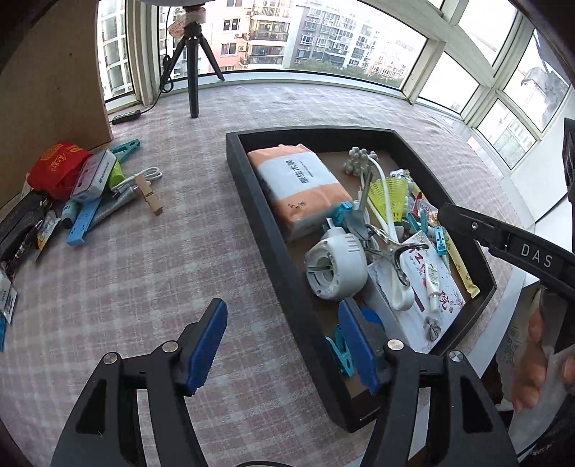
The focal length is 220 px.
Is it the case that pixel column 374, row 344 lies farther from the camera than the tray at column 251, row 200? No.
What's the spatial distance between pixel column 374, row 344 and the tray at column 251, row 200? Best guess: 17.7 centimetres.
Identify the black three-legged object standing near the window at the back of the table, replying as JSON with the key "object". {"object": "tripod"}
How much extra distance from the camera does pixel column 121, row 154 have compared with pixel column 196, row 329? About 17.3 centimetres.
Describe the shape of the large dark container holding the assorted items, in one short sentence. It is rectangular with rounded corners.
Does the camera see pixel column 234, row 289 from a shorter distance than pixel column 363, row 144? Yes.
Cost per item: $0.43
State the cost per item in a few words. $0.43 per item
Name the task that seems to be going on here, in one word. Sorting
